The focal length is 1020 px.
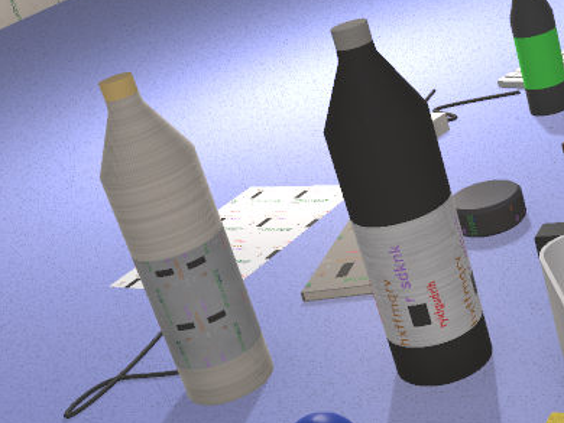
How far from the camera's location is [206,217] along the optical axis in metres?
0.906

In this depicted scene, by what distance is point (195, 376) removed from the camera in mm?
946

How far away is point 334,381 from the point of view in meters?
0.923

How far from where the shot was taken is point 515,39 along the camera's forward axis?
1.395 m

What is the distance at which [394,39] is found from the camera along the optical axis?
214.3 cm

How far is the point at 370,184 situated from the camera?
2.626 feet

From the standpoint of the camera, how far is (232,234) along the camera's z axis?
1.359 metres
